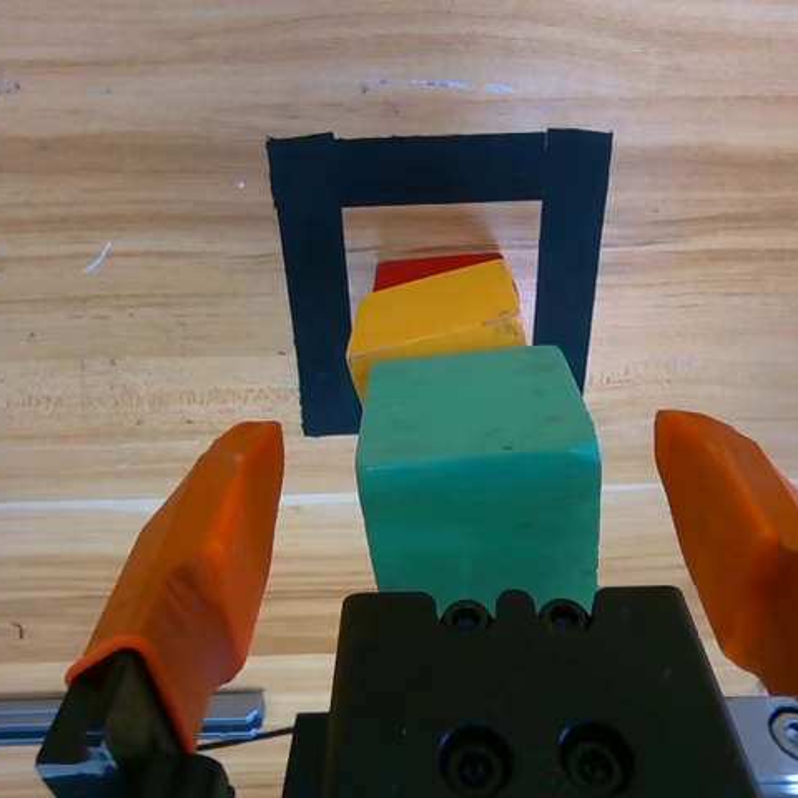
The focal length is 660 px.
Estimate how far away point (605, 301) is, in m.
0.220
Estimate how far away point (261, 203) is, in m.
0.201
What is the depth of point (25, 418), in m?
0.235
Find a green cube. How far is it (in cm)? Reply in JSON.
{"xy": [477, 466], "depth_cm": 10.5}
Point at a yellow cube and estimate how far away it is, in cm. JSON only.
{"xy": [467, 308], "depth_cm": 14.5}
